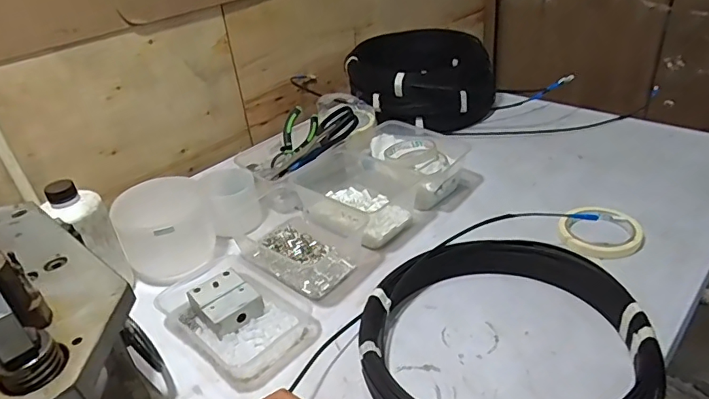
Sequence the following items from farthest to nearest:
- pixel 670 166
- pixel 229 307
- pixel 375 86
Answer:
pixel 375 86, pixel 670 166, pixel 229 307

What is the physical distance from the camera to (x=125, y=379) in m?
0.418

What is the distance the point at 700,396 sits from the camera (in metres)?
1.193

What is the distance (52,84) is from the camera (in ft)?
2.596

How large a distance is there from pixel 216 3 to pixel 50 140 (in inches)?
15.40

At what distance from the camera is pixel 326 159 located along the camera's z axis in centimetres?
78.5

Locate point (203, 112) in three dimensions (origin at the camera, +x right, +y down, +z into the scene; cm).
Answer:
(-31.0, -18.0, 102.3)

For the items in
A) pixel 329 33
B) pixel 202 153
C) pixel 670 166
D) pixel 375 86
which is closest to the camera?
pixel 670 166

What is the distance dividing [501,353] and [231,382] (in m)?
0.283

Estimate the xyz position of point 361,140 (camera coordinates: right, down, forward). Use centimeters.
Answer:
(1.1, -9.7, 82.2)

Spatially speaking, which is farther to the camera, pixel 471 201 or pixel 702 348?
pixel 702 348

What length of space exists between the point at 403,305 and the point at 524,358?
0.482 ft

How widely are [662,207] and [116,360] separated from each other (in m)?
0.720

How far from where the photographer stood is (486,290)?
0.592 meters

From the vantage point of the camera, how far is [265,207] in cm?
77.5

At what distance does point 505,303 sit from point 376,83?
1.616 ft

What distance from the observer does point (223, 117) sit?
3.470 feet

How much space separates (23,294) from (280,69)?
918 mm

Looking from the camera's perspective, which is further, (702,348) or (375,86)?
(702,348)

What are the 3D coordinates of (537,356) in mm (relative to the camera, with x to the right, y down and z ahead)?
(185, 158, 502)

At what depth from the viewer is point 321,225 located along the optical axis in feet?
2.381

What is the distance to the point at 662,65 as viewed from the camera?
1.333 metres

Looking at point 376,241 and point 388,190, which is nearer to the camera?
point 376,241
